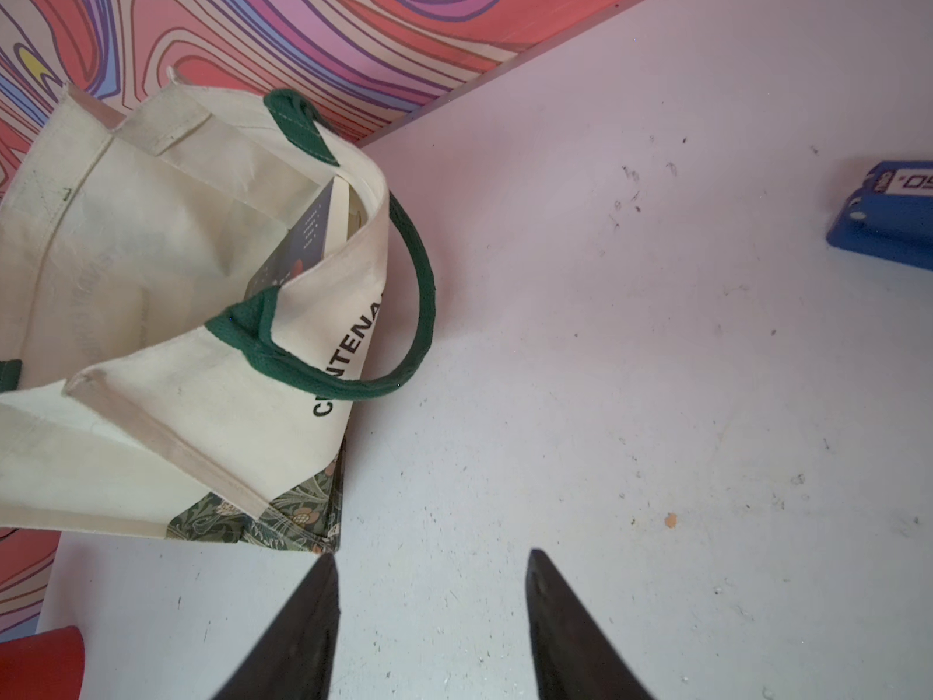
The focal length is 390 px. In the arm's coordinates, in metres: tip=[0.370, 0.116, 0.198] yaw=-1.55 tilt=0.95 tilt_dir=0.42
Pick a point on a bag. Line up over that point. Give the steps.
Bag: pixel (166, 303)
Spot straight below the gripper: (578, 542)
Offset right in the picture ≈ -0.335 m
Offset up in the picture ≈ 0.188 m
Picture right, in the arm's axes = (cos(yaw), sin(yaw)) = (cos(-1.55), sin(-1.55)) = (0.021, -1.000)
Picture up, in the arm's axes = (-sin(yaw), cos(yaw)) = (1.000, 0.021)
Move = offset right × picture right + offset up × picture up = -0.335 × (0.021, -1.000) + 0.188 × (1.000, 0.021) = (0.181, 0.339) m
Goal = tip + move = (0.370, 0.116) + (0.181, 0.339) = (0.551, 0.455) m
Length of the move = √(0.181² + 0.339²) = 0.384 m
Lined up before moving (within 0.02 m)? 0.384 ≥ 0.02, so no
